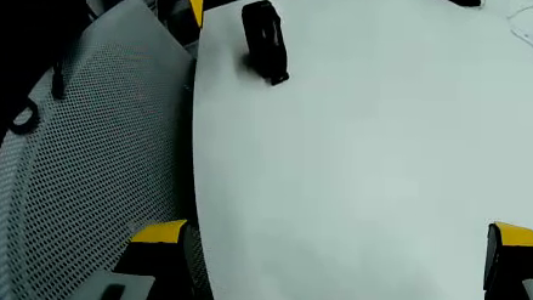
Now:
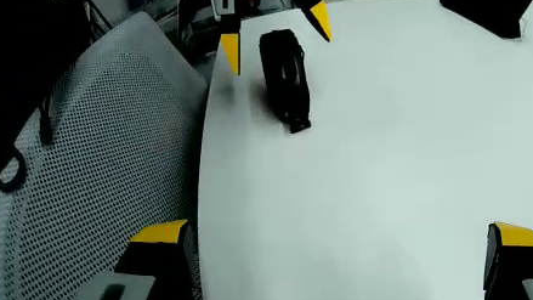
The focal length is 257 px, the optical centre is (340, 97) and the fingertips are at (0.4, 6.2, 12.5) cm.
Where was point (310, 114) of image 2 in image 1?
[288, 67]
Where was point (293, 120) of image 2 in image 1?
[273, 75]
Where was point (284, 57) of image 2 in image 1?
[264, 22]
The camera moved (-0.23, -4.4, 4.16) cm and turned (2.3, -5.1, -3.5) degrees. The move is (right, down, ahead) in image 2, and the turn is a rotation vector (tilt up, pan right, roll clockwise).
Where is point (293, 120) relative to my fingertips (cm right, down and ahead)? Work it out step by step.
Same point in image 1: (273, 75)
Lens distortion: small
Without the rotation = (273, 75) rotated by (-2.3, 5.1, 3.5) degrees = (298, 82)
Disparity in y = 82 - 120 = -38 px
Pixels from centre = 82 - 97 = -15 px
Depth = (focal length * move down - pixels from centre * move ahead) / disparity = (257 * (-4.4) - (-15) * 4.16) / (-38) = (-1130.8 - (-62.4)) / (-38) = -1068.4 / (-38) = 28.1 cm
Right of the camera = (x - centre x) * depth / focal length = (293 - 340) * 28.1 / 257 = -5.1 cm
Down from the camera = (y - centre y) * depth / focal length = (120 - 97) * 28.1 / 257 = 2.5 cm
From the fingertips = (right, down, depth) - fingertips = (-5.1, 2.5, 28.1) - (0.4, 6.2, 12.5) = (-5.5, -3.7, 15.6) cm
Between the fingers? no
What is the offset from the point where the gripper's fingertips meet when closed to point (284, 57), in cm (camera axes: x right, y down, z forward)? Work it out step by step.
Same point in image 1: (264, 22)
Lens distortion: too large to triangulate
Depth ≈ 27.7 cm
Right of the camera = (x - centre x) * depth / focal length = (284 - 340) * 27.7 / 257 = -6.0 cm
Down from the camera = (y - centre y) * depth / focal length = (57 - 97) * 27.7 / 257 = -4.3 cm
From the fingertips = (right, down, depth) - fingertips = (-6.0, -4.3, 27.7) - (0.4, 6.2, 12.5) = (-6.4, -10.5, 15.2) cm
Between the fingers? no
